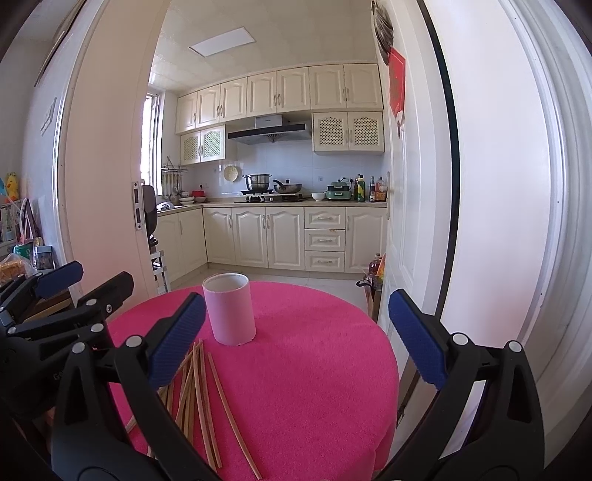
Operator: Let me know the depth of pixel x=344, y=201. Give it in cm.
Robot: 217.3
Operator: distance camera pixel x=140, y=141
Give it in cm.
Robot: 53.7
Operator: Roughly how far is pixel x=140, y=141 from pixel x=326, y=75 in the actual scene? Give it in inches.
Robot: 86.5
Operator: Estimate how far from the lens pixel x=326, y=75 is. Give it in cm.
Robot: 205.3
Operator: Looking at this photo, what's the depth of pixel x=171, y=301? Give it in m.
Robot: 0.484
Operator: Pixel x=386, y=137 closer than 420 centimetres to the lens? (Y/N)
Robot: Y
